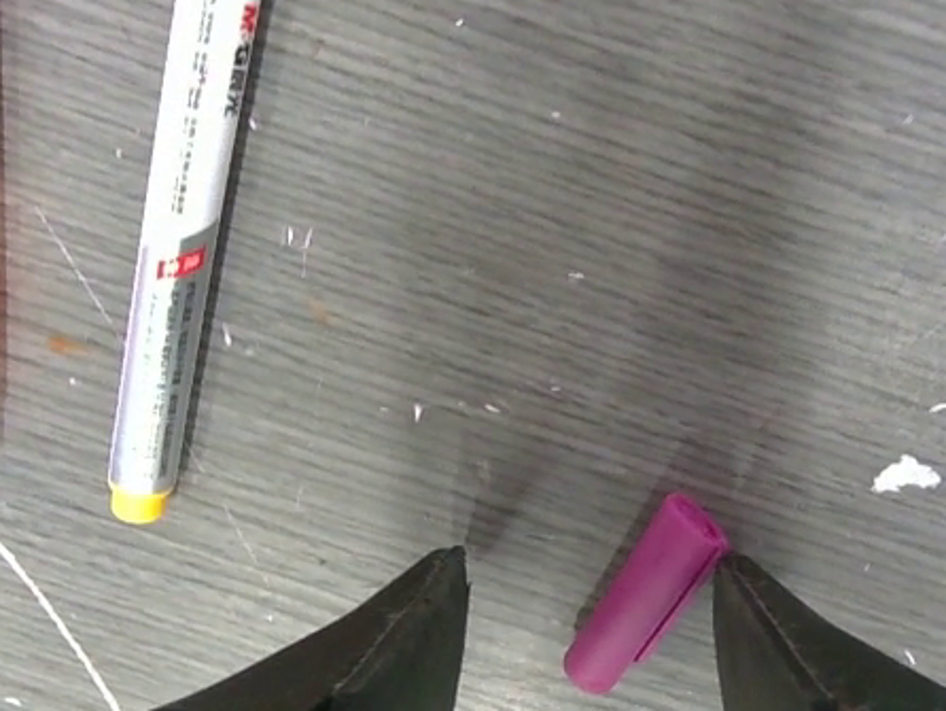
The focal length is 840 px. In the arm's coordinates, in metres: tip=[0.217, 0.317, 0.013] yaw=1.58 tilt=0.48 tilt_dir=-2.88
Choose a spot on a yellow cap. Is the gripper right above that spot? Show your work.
Yellow cap: pixel (136, 508)
Going straight down, the gripper lands at: (589, 561)
Error right in the image ≈ -0.080 m
Error up in the image ≈ 0.011 m
Image right, in the arm's axes = (cos(yaw), sin(yaw)) = (cos(1.58), sin(1.58)) = (-0.009, 1.000)
Image up, in the arm's axes = (-sin(yaw), cos(yaw)) = (-1.000, -0.009)
Move = error right × image right + error up × image up = -0.080 × (-0.009, 1.000) + 0.011 × (-1.000, -0.009) = (-0.010, -0.080) m
Target = tip + move = (0.217, 0.317) + (-0.010, -0.080) = (0.207, 0.237) m
Length of the move = √((-0.010)² + (-0.080)²) = 0.081 m
Lined up (within 0.02 m)? 0.081 ≥ 0.02, so no
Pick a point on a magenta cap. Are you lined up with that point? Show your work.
Magenta cap: pixel (684, 544)
Going straight down, the gripper lands at: (589, 561)
Error right in the image ≈ 0.017 m
Error up in the image ≈ 0.009 m
Image right, in the arm's axes = (cos(yaw), sin(yaw)) = (cos(1.58), sin(1.58)) = (-0.009, 1.000)
Image up, in the arm's axes = (-sin(yaw), cos(yaw)) = (-1.000, -0.009)
Move = error right × image right + error up × image up = 0.017 × (-0.009, 1.000) + 0.009 × (-1.000, -0.009) = (-0.009, 0.017) m
Target = tip + move = (0.217, 0.317) + (-0.009, 0.017) = (0.208, 0.334) m
Length of the move = √((-0.009)² + 0.017²) = 0.019 m
Lined up (within 0.02 m)? 0.019 < 0.02, so yes
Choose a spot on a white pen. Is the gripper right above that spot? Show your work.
White pen: pixel (217, 3)
Going straight down, the gripper lands at: (589, 561)
Error right in the image ≈ -0.047 m
Error up in the image ≈ 0.089 m
Image right, in the arm's axes = (cos(yaw), sin(yaw)) = (cos(1.58), sin(1.58)) = (-0.009, 1.000)
Image up, in the arm's axes = (-sin(yaw), cos(yaw)) = (-1.000, -0.009)
Move = error right × image right + error up × image up = -0.047 × (-0.009, 1.000) + 0.089 × (-1.000, -0.009) = (-0.089, -0.048) m
Target = tip + move = (0.217, 0.317) + (-0.089, -0.048) = (0.128, 0.269) m
Length of the move = √((-0.089)² + (-0.048)²) = 0.101 m
Lined up (within 0.02 m)? 0.101 ≥ 0.02, so no
